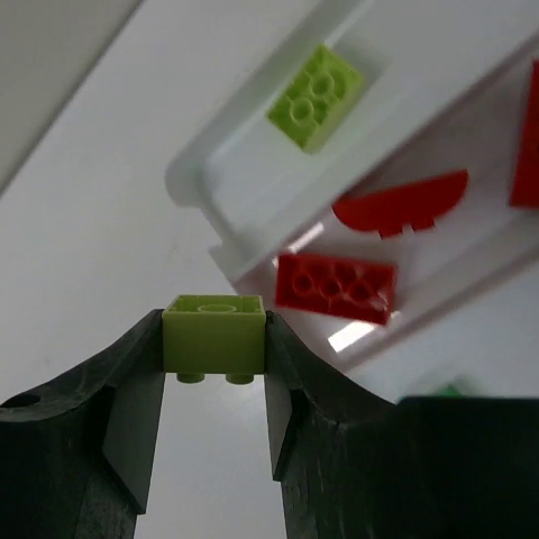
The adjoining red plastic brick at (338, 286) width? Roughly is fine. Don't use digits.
three centimetres

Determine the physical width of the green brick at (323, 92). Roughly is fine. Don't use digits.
five centimetres

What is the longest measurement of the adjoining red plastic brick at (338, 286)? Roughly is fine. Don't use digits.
six centimetres

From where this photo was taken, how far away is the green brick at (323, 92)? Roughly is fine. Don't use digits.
twenty-three centimetres

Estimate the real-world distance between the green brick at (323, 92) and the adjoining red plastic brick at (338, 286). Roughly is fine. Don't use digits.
ten centimetres

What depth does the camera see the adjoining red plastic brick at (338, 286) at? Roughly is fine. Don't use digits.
twenty-four centimetres

